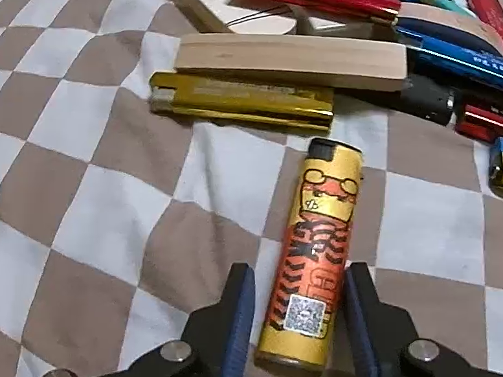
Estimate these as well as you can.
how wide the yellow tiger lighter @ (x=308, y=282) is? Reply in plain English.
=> It's about 2.0 centimetres across.
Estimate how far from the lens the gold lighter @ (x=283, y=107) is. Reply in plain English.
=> Somewhere near 15.5 centimetres.
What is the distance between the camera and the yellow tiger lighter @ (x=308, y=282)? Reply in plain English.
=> Looks like 11.3 centimetres.
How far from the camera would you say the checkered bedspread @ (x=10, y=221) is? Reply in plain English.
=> The depth is 12.9 centimetres.
